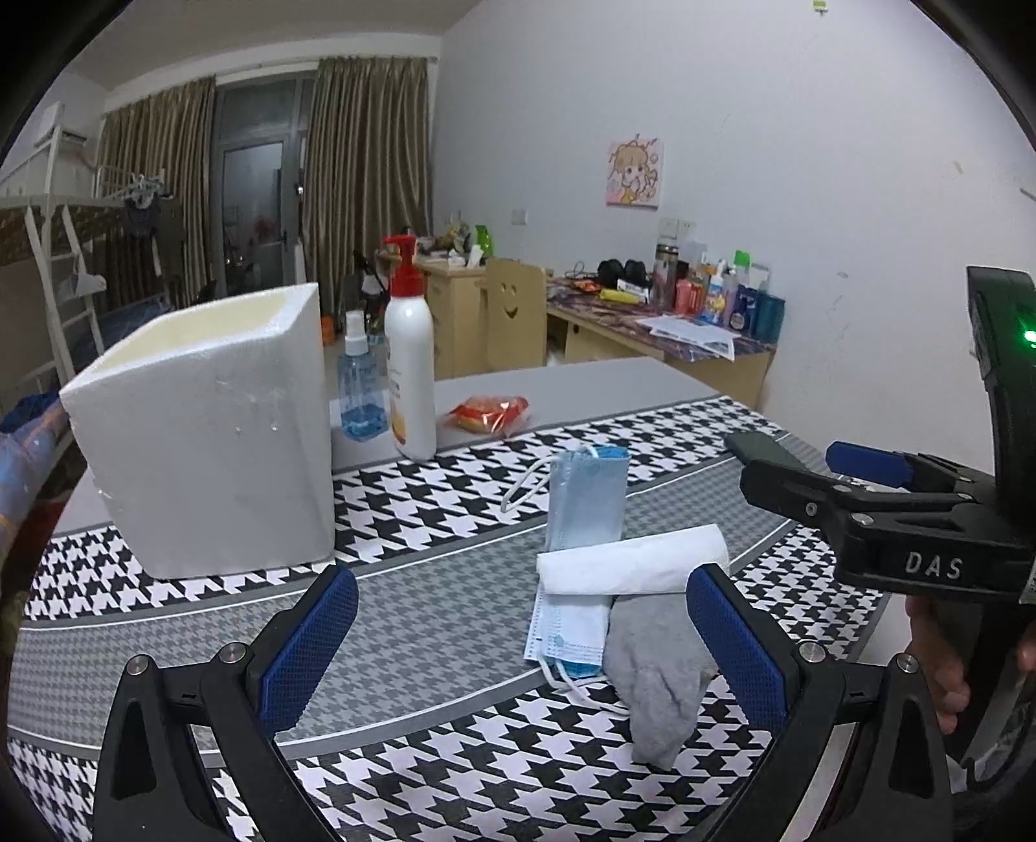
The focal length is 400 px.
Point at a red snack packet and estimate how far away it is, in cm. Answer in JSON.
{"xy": [489, 414], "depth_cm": 40.3}
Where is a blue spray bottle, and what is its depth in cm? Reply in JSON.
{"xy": [359, 394], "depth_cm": 36.3}
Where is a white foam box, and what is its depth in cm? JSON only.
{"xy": [206, 433], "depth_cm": 16.9}
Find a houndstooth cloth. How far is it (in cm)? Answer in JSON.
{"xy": [414, 622], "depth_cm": 21.7}
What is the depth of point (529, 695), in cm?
18.3
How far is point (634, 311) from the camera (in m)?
1.059
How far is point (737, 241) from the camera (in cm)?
102.2
